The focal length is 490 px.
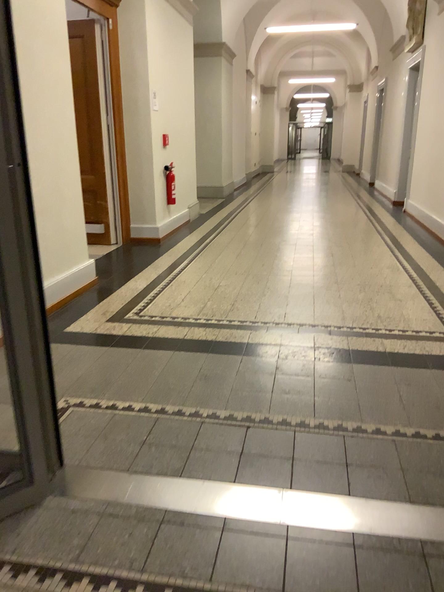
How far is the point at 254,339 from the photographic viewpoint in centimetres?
301

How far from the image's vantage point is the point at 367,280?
423cm

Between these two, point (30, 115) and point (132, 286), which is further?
point (132, 286)

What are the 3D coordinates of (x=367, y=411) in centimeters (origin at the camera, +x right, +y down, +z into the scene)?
(66, 55, 220)

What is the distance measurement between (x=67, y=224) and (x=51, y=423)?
2.33m

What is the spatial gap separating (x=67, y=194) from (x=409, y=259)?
129 inches

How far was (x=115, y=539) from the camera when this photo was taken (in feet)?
4.90

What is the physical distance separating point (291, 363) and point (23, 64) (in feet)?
8.37

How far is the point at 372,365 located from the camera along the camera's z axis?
8.73 ft

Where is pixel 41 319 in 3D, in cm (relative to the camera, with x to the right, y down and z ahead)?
(-60, 10, 165)

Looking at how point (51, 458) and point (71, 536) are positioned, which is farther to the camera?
point (51, 458)

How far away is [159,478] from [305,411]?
75 centimetres

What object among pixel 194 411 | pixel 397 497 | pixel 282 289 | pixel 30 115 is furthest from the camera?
pixel 282 289

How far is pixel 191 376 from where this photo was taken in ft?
8.31

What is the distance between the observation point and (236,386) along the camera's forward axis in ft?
7.99

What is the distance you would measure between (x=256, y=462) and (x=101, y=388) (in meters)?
0.93

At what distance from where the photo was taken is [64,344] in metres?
2.97

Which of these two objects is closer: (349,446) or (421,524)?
(421,524)

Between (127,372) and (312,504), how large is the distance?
1288 mm

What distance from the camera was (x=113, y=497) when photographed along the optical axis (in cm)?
167

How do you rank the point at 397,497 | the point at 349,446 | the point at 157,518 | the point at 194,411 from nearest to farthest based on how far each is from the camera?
the point at 157,518, the point at 397,497, the point at 349,446, the point at 194,411

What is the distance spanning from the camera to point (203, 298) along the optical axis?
377 centimetres

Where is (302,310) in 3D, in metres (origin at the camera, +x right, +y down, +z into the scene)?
(0.59, 0.15, 3.53)
